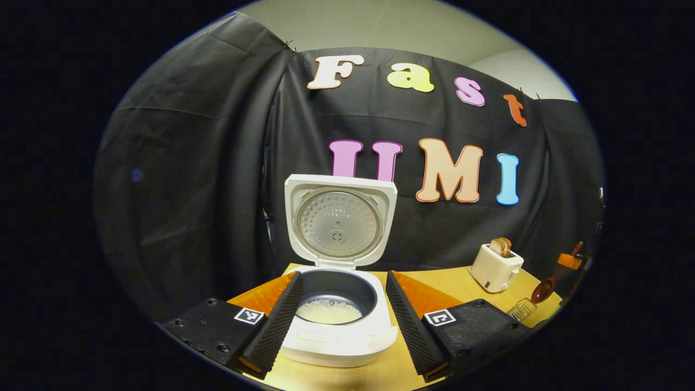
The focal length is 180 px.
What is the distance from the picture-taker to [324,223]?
375mm

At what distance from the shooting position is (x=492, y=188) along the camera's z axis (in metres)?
0.614

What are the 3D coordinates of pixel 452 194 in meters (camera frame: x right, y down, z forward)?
(0.459, -0.018, 0.662)

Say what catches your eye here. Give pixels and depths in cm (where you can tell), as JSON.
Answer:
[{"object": "wooden table", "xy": [440, 279], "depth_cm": 56.3}, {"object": "white rice cooker", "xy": [339, 339]}, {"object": "wooden spoon", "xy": [543, 290]}, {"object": "clear holder", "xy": [521, 309]}, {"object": "white toaster", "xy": [495, 266]}]

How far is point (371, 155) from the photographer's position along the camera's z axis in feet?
2.249

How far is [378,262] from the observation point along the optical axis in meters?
0.780

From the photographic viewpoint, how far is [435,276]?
23.37 inches

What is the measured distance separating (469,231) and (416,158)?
1.564 ft

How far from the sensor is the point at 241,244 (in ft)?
1.895

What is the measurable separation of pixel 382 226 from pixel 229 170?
1.794ft

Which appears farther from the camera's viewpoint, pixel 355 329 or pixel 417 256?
pixel 417 256

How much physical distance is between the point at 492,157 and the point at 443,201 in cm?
37.2

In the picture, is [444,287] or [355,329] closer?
[355,329]

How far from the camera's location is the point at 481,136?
0.579m

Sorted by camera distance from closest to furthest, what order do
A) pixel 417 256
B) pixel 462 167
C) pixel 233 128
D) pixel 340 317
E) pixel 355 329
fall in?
1. pixel 355 329
2. pixel 340 317
3. pixel 233 128
4. pixel 462 167
5. pixel 417 256

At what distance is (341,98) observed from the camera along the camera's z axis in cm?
65.6

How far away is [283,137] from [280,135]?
1.5 cm

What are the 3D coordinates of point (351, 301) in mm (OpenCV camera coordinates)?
(10, 312, 386)
